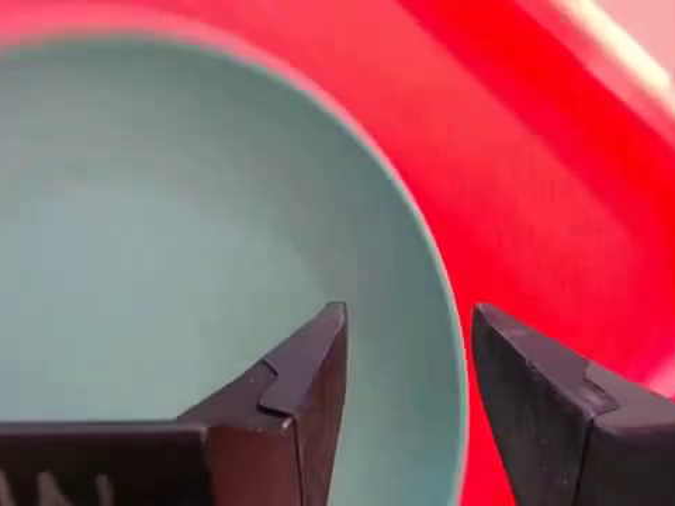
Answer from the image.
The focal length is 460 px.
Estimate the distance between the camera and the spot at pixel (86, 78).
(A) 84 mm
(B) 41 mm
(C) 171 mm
C
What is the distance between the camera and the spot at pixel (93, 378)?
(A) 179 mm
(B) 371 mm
A
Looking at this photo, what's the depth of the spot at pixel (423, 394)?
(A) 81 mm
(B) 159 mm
B
